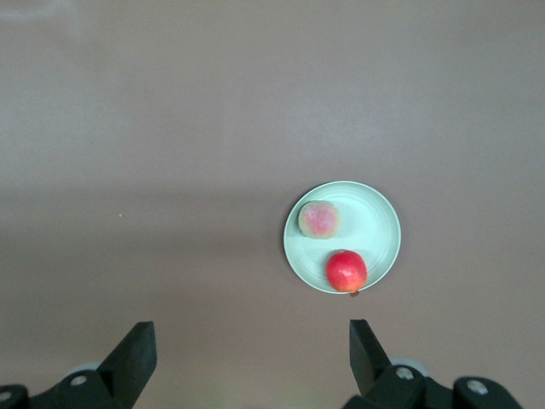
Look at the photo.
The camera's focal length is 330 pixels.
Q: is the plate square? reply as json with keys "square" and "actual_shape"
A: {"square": false, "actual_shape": "round"}
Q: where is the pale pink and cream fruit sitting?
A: on the mint green plate
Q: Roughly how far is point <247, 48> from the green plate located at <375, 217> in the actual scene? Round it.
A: 40 centimeters
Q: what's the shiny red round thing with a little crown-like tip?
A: a pomegranate
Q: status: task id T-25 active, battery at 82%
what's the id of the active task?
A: the active task id is T-25.
